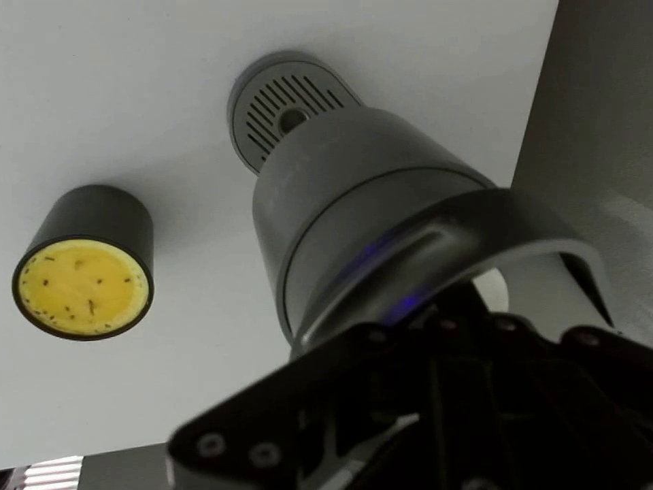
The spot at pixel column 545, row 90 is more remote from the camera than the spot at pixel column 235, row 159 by 32.2 centimeters.
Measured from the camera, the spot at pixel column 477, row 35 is 46.8 centimeters away.
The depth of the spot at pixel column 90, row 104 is 41.7 centimeters.
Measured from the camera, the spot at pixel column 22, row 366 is 51.8 centimeters away.
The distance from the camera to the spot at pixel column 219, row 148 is 46.0 centimeters.
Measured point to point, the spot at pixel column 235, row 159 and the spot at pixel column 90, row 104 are 12.2 centimeters apart.
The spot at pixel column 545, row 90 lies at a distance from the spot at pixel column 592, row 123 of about 11.8 centimeters.
